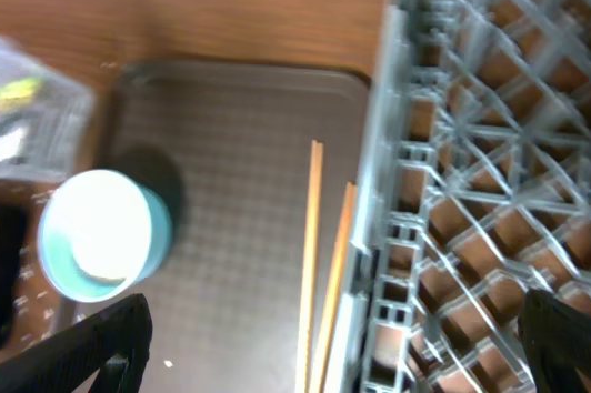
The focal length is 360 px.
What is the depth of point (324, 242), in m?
0.324
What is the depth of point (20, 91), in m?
0.406
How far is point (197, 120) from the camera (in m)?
0.370
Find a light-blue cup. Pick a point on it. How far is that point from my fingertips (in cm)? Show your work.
Where the fingertips would meet: pixel (335, 323), depth ≈ 9.5 cm
Light-blue cup: pixel (103, 241), depth ≈ 35.7 cm
Forward = object depth - fingertip depth = 35.7 - 9.5 = 26.2 cm
Right of the fingertips ≈ -23.2 cm
Down from the fingertips ≈ 1.5 cm
Total distance = sqrt(forward^2 + right^2 + down^2) = sqrt(26.2^2 + (-23.2)^2 + 1.5^2) = 35.0 cm
